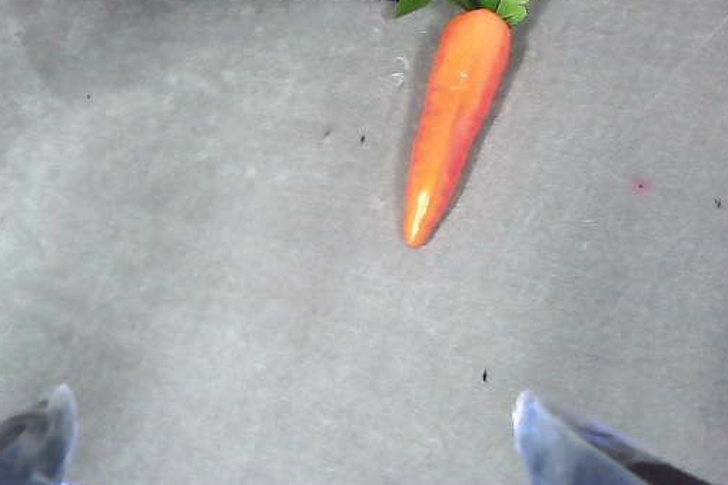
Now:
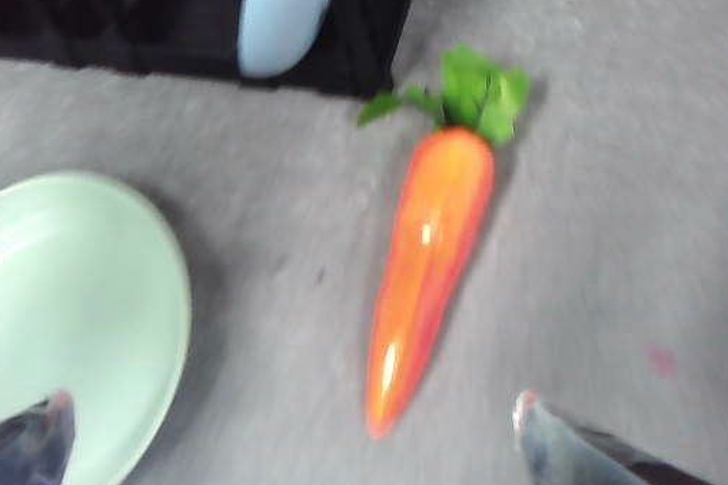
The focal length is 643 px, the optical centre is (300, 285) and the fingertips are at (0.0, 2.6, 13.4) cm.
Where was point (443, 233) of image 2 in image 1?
[469, 87]
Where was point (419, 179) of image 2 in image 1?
[449, 47]
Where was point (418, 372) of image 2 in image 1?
[447, 198]
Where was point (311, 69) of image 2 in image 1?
out of view
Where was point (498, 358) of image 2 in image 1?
[511, 192]
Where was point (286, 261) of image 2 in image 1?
[333, 129]
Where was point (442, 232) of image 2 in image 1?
[469, 86]
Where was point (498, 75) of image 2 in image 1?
out of view
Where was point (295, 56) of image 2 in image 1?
out of view
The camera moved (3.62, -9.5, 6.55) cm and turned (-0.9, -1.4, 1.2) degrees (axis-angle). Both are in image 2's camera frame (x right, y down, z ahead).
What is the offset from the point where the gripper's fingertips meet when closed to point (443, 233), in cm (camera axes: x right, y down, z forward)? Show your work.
In image 1: (469, 87)
Lens distortion: small
Without the rotation = (469, 87) rotated by (0.9, 1.4, -1.2) degrees = (482, 71)
Parallax in y = 71 − 233 = -162 px
Pixels from centre = 71 − 285 = -214 px
Depth = (focal length × move down − pixels from centre × move ahead) ÷ parallax = (643 × (-9.5) − (-214) × 6.55) ÷ (-162) = (-6108.5 − (-1401.7)) ÷ (-162) = -4706.8 ÷ (-162) = 29.1 cm
Right of the camera = (x − centre x) × depth ÷ focal length = (443 − 300) × 29.1 ÷ 643 = 6.5 cm
Down from the camera = (y − centre y) × depth ÷ focal length = (233 − 285) × 29.1 ÷ 643 = -2.4 cm
From the fingertips = (right, down, depth) − fingertips = (6.5, -2.4, 29.1) − (0.0, 2.6, 13.4) = (6.5, -5.0, 15.7) cm
Would closing now pinch that exact spot? no
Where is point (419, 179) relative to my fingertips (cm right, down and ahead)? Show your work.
In image 1: (449, 47)
Lens distortion: small
Without the rotation = (449, 47) rotated by (0.9, 1.4, -1.2) degrees = (461, 31)
Parallax in y = 31 − 179 = -148 px
Pixels from centre = 31 − 285 = -254 px
Depth = (focal length × move down − pixels from centre × move ahead) ÷ parallax = (643 × (-9.5) − (-254) × 6.55) ÷ (-148) = (-6108.5 − (-1663.7)) ÷ (-148) = -4444.8 ÷ (-148) = 30.0 cm
Right of the camera = (x − centre x) × depth ÷ focal length = (419 − 300) × 30.0 ÷ 643 = 5.6 cm
Down from the camera = (y − centre y) × depth ÷ focal length = (179 − 285) × 30.0 ÷ 643 = -4.9 cm
From the fingertips = (right, down, depth) − fingertips = (5.6, -4.9, 30.0) − (0.0, 2.6, 13.4) = (5.6, -7.5, 16.6) cm
Would closing now pinch that exact spot? no
